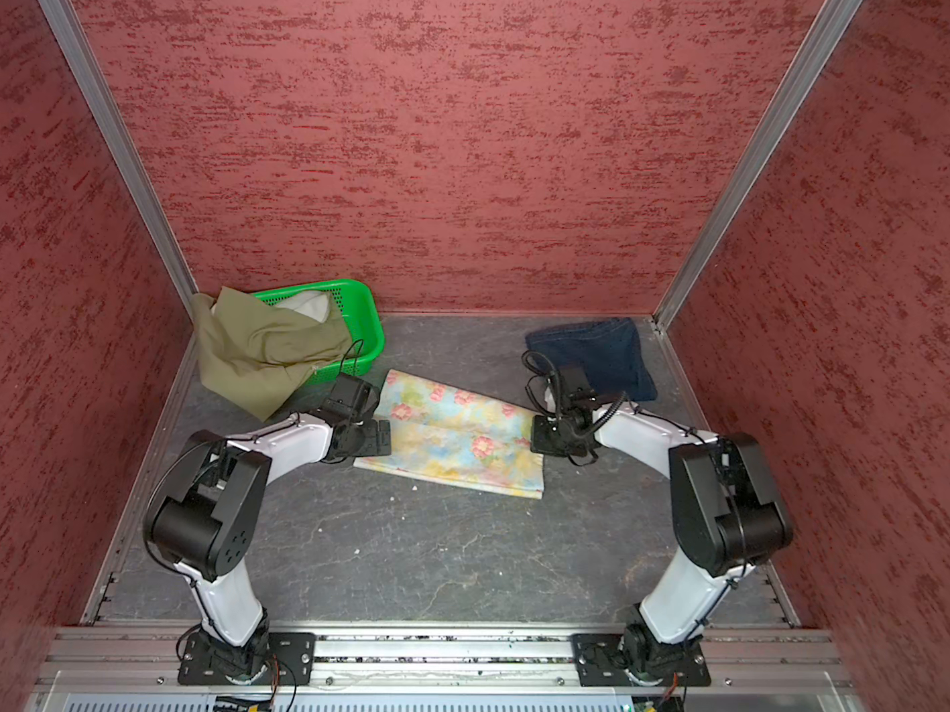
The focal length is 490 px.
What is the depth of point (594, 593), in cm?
82.5
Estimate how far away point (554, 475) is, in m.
0.96
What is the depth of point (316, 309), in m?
1.17
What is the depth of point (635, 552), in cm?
86.8
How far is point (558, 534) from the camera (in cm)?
88.9
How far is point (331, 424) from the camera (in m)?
0.69
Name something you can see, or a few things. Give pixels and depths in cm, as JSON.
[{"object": "blue denim skirt", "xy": [615, 358], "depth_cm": 111.0}, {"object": "olive green skirt", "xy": [255, 353], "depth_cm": 114.1}, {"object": "aluminium front rail", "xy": [351, 658], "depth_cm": 76.6}]
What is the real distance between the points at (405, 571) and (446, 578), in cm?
7.1
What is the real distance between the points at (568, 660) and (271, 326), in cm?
89.8
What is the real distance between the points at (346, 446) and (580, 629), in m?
0.56
